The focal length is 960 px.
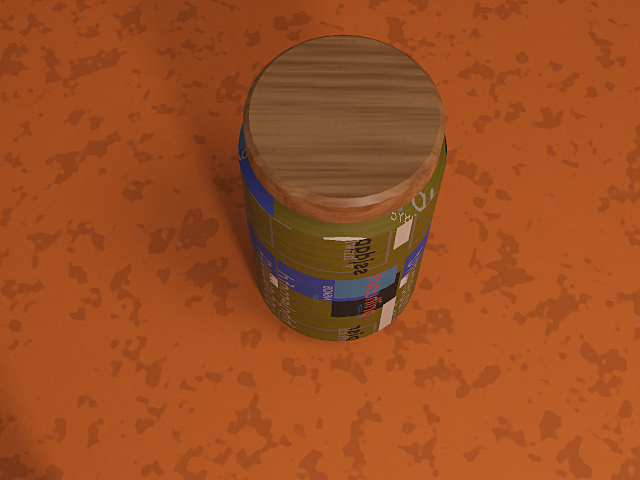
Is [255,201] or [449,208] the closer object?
[255,201]

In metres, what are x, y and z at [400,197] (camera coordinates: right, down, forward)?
(0.025, -0.013, 0.296)

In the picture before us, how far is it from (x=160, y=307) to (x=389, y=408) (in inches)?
4.15

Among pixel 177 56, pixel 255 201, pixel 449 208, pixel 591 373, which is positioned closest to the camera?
pixel 255 201

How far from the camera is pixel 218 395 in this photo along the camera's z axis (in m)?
0.39

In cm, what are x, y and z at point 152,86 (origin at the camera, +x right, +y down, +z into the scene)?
(-7.9, -7.3, 45.4)

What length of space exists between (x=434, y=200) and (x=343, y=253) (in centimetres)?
3.6

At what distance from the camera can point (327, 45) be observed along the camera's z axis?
31.4 cm

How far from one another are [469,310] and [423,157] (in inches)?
5.05

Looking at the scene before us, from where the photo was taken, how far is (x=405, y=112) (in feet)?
0.99

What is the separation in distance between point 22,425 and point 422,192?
0.19 m

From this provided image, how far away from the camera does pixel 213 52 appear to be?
0.46 m

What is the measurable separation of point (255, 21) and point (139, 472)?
8.79 inches

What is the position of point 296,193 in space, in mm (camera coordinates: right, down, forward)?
(-7, -14, 292)

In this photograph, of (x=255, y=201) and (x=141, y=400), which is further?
(x=141, y=400)

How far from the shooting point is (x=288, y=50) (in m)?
0.31

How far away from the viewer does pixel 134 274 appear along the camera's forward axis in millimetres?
413

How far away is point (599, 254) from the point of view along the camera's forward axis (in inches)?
16.48

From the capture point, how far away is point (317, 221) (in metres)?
0.30

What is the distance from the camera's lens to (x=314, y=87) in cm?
30.7

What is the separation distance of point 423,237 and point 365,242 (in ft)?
0.13

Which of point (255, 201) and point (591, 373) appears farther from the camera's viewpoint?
point (591, 373)

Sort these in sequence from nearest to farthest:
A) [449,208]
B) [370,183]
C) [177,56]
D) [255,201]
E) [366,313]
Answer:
[370,183]
[255,201]
[366,313]
[449,208]
[177,56]
